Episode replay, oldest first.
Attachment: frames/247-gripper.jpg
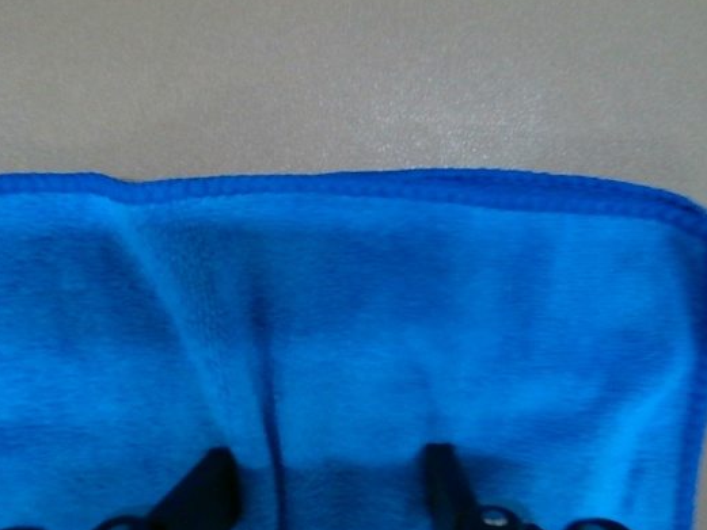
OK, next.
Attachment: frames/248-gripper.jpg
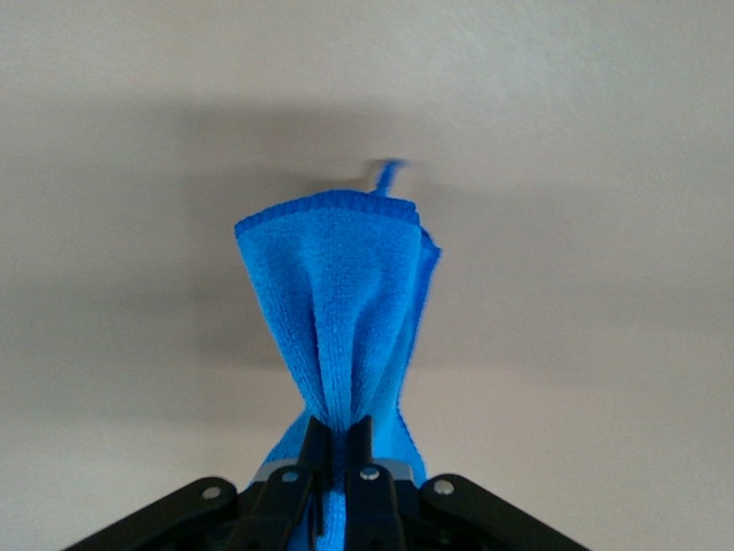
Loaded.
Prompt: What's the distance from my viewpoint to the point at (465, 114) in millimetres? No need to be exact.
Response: About 273 millimetres

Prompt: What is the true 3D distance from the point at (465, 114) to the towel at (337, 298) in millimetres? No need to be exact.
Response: About 175 millimetres

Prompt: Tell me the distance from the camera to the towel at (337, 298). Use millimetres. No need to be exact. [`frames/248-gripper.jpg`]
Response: About 153 millimetres

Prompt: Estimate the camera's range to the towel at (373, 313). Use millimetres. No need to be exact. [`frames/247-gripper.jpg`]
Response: About 136 millimetres

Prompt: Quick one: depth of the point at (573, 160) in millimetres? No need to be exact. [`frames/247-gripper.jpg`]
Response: About 139 millimetres

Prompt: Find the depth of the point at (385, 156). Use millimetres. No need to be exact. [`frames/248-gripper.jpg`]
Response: About 284 millimetres

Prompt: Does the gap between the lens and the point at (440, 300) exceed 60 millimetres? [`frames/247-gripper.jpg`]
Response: Yes

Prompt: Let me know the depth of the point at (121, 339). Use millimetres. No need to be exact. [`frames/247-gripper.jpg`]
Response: About 135 millimetres

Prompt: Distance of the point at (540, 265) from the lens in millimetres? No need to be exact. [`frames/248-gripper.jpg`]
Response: About 308 millimetres

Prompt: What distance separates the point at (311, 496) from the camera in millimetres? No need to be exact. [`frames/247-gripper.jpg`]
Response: About 139 millimetres

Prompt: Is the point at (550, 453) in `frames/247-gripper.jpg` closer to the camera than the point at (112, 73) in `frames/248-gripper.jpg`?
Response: Yes

